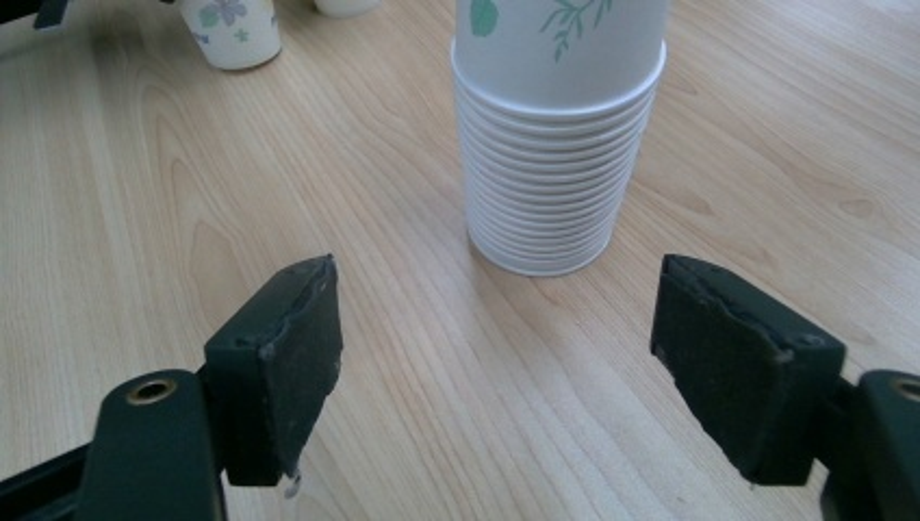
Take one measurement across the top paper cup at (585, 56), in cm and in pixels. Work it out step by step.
Actual size ≈ 6.1 cm
Edge pixels: (456, 56), (658, 56)
Size in the image = 658 - 456 = 202 px
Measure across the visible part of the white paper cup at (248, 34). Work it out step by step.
Actual size ≈ 5.4 cm
Edge pixels: (194, 34), (278, 34)
Size in the image = 278 - 194 = 84 px
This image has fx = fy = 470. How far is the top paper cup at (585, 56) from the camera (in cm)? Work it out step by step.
Distance from the camera = focal length × actual size / size in the image = 470 × 6.1 / 202 = 14.2 cm
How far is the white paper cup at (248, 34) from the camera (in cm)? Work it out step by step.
Distance from the camera = focal length × actual size / size in the image = 470 × 5.4 / 84 = 30.2 cm
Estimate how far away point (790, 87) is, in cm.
27.8
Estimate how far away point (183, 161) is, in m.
0.284
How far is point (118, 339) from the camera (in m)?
0.221
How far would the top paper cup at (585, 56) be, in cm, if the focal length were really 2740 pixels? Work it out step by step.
Distance from the camera = focal length × actual size / size in the image = 2740 × 6.1 / 202 = 82.7 cm
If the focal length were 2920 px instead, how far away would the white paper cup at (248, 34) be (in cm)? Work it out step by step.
Distance from the camera = focal length × actual size / size in the image = 2920 × 5.4 / 84 = 187.7 cm
